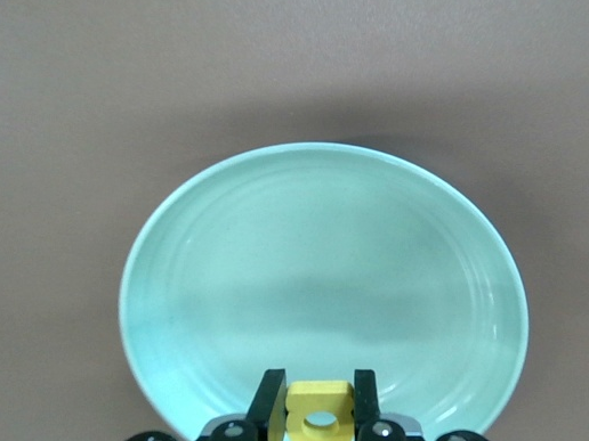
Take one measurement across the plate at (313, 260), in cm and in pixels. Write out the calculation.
Actual size ≈ 18.8 cm
Edge pixels: (121, 291), (524, 292)
Size in the image = √((524 − 121)² + (292 − 291)²) = 403 px
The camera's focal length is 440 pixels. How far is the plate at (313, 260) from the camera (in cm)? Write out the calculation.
Distance = focal length × actual size / size in the image = 440 × 18.8 / 403 = 20.5 cm
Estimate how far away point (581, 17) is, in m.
0.18
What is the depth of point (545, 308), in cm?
23.3
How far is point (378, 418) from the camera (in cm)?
12.2
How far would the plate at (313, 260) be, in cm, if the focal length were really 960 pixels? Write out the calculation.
Distance = focal length × actual size / size in the image = 960 × 18.8 / 403 = 44.8 cm
